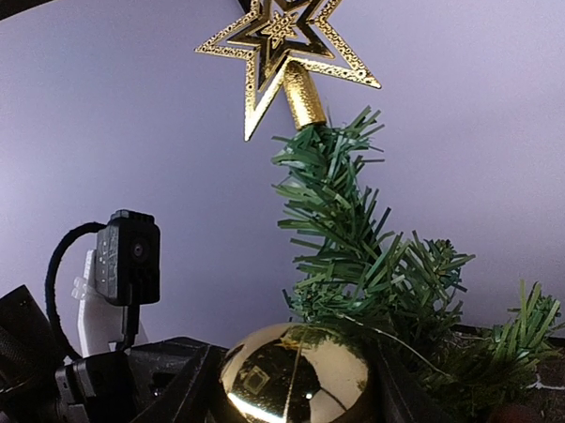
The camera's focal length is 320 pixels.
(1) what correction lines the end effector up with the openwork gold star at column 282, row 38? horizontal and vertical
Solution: 4 mm left / 94 mm up
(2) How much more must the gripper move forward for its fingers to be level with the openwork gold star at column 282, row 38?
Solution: 75 mm
